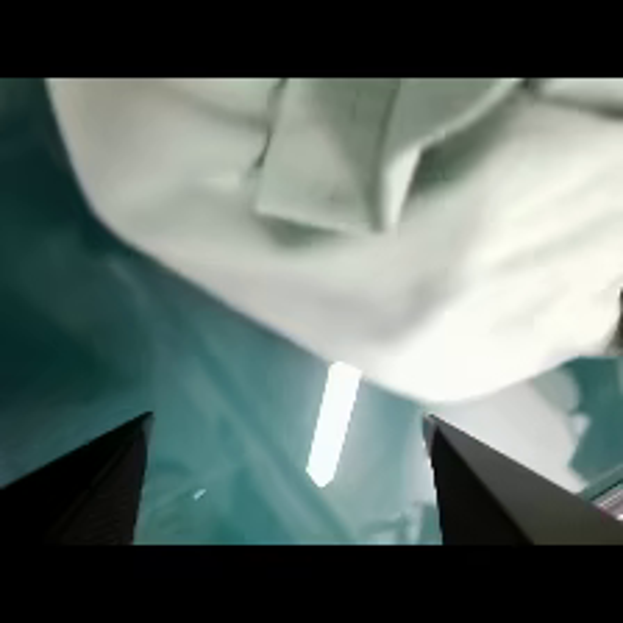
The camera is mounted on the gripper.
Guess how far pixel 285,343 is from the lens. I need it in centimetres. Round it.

21cm.

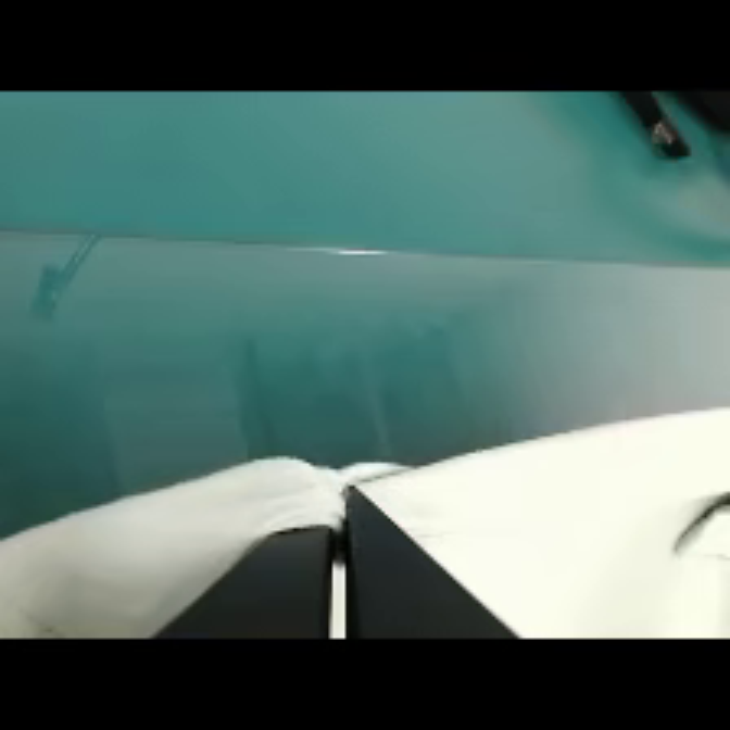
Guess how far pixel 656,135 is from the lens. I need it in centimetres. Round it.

64cm.

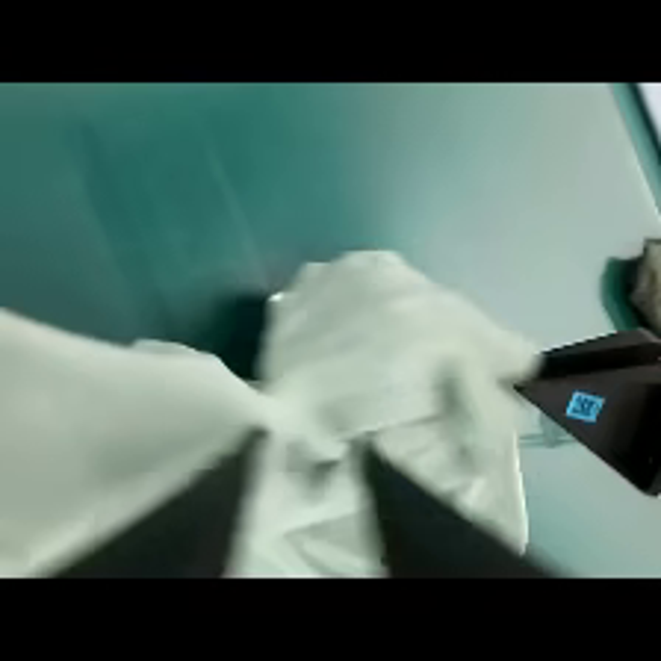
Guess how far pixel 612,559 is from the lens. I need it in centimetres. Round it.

61cm.

